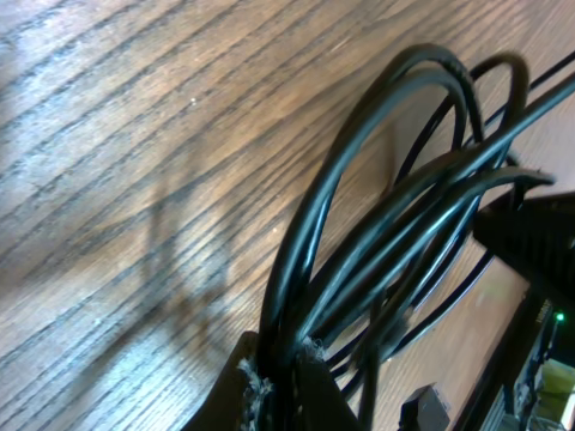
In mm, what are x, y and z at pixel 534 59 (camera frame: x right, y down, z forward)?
(189, -120, 297)

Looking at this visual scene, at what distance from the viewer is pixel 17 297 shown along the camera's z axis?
92 mm

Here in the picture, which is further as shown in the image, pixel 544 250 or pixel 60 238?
pixel 544 250

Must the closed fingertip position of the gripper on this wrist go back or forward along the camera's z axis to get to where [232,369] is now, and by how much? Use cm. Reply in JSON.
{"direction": "back", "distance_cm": 2.3}

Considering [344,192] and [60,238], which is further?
[344,192]

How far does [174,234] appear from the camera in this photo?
11.8 cm

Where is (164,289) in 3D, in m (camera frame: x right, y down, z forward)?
(-0.038, 0.023, 0.120)

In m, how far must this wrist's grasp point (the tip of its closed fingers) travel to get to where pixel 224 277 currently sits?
0.046

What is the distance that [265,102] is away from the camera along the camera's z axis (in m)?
0.130

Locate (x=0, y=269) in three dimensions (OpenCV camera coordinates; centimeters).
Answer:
(-6.6, 1.3, 8.9)

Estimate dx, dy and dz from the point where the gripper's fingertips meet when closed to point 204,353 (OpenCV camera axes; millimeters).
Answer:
(-28, 15, 41)

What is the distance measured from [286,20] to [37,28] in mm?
75

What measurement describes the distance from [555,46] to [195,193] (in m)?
0.349

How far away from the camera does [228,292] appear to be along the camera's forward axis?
13.8 centimetres

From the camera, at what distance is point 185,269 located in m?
0.123

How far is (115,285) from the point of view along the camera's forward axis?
0.108 metres

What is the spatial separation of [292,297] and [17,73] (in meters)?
0.078

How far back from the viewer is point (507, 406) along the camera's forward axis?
1.298 feet

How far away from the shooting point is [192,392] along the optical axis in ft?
0.445

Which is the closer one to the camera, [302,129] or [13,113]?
[13,113]

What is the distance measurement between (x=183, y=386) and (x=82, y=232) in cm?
6.6

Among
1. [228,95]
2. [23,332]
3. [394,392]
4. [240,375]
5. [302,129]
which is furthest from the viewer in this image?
[394,392]

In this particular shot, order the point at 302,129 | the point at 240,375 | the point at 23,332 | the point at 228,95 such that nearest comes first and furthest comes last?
the point at 240,375
the point at 23,332
the point at 228,95
the point at 302,129

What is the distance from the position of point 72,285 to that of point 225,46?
0.263 feet

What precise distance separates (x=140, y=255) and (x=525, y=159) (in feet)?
1.122

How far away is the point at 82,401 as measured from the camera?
0.109m

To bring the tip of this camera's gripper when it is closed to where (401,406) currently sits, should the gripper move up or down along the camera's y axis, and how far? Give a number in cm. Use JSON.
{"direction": "down", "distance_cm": 9.8}
